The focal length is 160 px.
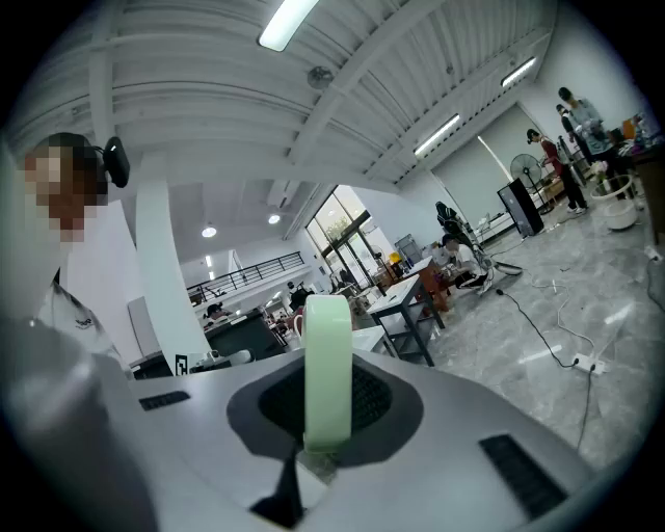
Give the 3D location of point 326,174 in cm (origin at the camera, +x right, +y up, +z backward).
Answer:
(-5.5, 147.1, -224.3)

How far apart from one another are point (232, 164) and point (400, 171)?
14.108 ft

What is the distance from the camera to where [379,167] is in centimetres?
291.5

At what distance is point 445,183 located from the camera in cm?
365.5

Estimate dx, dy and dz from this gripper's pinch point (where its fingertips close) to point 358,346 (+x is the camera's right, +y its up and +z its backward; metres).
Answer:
(0.183, -0.433, -0.788)

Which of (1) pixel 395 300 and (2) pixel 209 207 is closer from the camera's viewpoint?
(1) pixel 395 300

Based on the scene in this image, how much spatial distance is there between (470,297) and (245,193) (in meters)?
7.169

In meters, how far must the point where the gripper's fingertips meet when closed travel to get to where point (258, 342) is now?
1.190

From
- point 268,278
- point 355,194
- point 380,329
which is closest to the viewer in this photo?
point 380,329

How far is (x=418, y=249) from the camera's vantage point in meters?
4.495

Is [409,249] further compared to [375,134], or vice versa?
[409,249]

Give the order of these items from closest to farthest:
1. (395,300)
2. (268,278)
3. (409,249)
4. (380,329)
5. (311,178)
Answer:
(380,329), (395,300), (311,178), (409,249), (268,278)

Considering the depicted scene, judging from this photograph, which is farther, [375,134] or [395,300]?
[375,134]

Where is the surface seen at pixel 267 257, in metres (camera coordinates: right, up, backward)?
(-3.185, 0.530, -7.619)

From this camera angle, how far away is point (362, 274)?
6.806 meters

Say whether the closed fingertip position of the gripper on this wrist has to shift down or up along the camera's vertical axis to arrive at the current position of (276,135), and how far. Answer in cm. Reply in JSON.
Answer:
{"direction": "up", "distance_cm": 155.7}

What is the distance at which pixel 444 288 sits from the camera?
2407mm

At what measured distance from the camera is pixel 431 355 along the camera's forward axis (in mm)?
1382

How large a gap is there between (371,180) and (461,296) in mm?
3038

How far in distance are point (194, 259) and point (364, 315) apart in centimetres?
663.3

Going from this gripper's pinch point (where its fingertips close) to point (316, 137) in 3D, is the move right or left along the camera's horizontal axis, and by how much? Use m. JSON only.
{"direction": "left", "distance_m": 0.152}

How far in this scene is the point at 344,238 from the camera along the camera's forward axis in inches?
270.54

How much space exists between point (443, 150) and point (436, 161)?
38.9 centimetres

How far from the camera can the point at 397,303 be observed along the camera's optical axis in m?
1.310

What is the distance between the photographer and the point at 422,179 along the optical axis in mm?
3979

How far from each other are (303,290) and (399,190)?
433.3cm

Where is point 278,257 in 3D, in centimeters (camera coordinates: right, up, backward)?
(-271.2, 55.2, -803.2)
